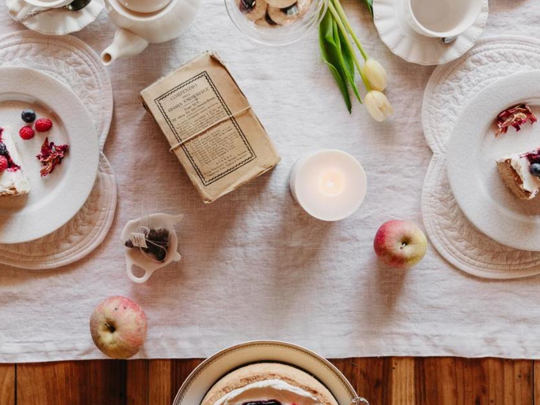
<question>Looking at this photo, what's the depth of the white quilted placemat @ (x=438, y=133)? Round it.</question>
<answer>Roughly 91 centimetres</answer>
